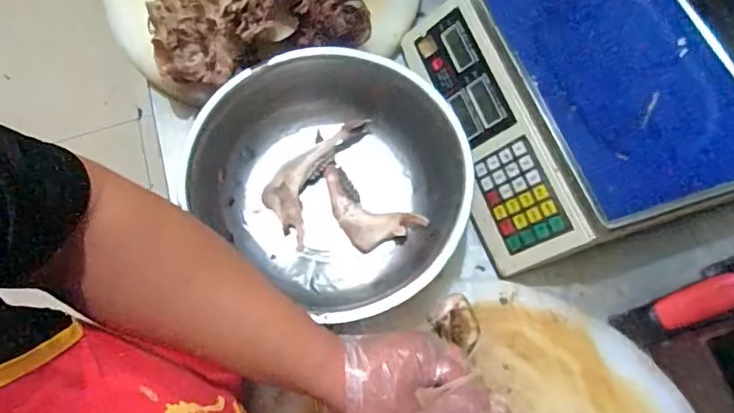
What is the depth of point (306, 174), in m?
0.618
